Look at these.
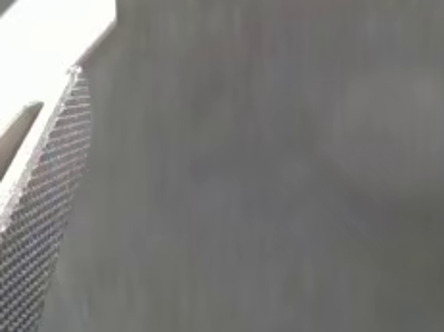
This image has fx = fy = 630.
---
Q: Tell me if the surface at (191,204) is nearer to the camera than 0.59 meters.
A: yes
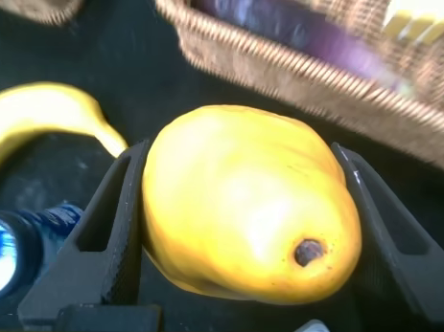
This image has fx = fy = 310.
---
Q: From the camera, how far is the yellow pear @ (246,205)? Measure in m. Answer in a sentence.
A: The yellow pear @ (246,205) appears at a camera distance of 0.076 meters.
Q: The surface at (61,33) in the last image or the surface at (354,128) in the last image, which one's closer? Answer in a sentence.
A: In the comparison between the surface at (354,128) in the last image and the surface at (61,33) in the last image, the closer to the camera is the surface at (354,128) in the last image.
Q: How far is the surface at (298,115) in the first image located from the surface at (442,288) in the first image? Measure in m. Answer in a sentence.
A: The surface at (442,288) in the first image lies at a distance from the surface at (298,115) in the first image of about 0.105 meters.
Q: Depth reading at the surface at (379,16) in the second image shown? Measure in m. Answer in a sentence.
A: From where the picture was taken, the surface at (379,16) in the second image shown is about 0.217 meters away.
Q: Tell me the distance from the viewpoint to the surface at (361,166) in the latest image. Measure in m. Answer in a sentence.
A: The surface at (361,166) in the latest image sits 0.110 meters from the camera.
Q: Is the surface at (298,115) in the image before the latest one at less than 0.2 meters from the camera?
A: no
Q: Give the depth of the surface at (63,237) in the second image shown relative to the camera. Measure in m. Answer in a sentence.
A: The distance between the lens and the surface at (63,237) in the second image shown is 0.197 meters.
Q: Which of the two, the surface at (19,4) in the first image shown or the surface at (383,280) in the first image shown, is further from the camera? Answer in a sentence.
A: Comparing how far the surface at (19,4) in the first image shown and the surface at (383,280) in the first image shown are from the camera, the farther is the surface at (19,4) in the first image shown.
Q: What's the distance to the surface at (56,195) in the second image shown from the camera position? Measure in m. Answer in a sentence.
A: The surface at (56,195) in the second image shown sits 0.242 meters from the camera.
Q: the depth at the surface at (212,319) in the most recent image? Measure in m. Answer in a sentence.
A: The surface at (212,319) in the most recent image sits 0.219 meters from the camera.
